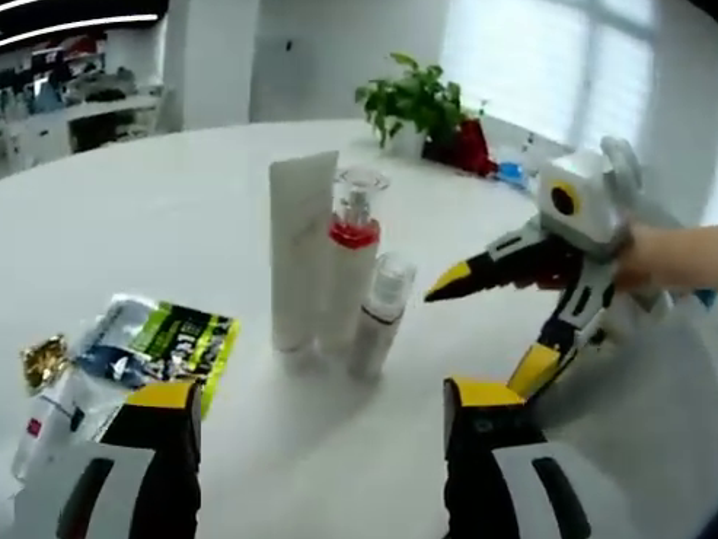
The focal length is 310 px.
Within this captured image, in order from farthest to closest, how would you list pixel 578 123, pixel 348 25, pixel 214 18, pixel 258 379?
pixel 348 25 → pixel 214 18 → pixel 578 123 → pixel 258 379

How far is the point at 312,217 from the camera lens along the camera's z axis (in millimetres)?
196

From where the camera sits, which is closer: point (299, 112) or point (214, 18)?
point (214, 18)

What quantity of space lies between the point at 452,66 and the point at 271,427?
2632mm

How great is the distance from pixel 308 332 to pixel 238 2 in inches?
122.77

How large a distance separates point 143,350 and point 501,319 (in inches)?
16.58

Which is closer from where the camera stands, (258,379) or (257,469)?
(257,469)

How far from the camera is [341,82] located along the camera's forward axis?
8.651 feet

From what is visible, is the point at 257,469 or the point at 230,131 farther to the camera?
the point at 230,131

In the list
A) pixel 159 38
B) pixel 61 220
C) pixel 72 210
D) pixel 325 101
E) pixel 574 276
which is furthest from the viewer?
pixel 159 38

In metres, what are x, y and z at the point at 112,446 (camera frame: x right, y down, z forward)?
(-0.062, 0.050, 0.052)

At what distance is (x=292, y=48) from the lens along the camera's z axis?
2.761 m

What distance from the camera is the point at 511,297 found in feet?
1.408

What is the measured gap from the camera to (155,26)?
3472mm

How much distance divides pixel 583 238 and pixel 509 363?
0.187 m

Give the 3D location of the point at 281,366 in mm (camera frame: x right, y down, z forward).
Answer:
(-70, 91, 272)

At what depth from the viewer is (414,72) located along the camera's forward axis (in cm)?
91.0

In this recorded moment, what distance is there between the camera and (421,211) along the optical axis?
0.626 m

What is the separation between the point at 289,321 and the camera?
9.07 inches

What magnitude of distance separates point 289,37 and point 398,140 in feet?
9.561

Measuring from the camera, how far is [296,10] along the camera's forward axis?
98.46 inches

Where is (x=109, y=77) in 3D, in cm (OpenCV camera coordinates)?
(-281.6, -216.1, 215.6)

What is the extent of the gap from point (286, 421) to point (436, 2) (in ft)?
9.425
